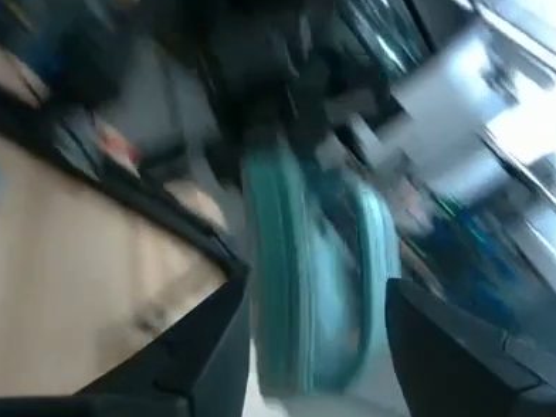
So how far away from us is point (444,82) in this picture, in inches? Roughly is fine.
Roughly 183 inches from the viewpoint.
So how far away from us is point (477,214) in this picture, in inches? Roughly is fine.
Roughly 173 inches from the viewpoint.
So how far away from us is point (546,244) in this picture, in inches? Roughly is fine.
Roughly 163 inches from the viewpoint.
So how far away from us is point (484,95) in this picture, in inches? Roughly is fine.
Roughly 175 inches from the viewpoint.
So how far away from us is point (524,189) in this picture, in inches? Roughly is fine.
Roughly 167 inches from the viewpoint.
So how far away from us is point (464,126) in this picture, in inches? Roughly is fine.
Roughly 179 inches from the viewpoint.
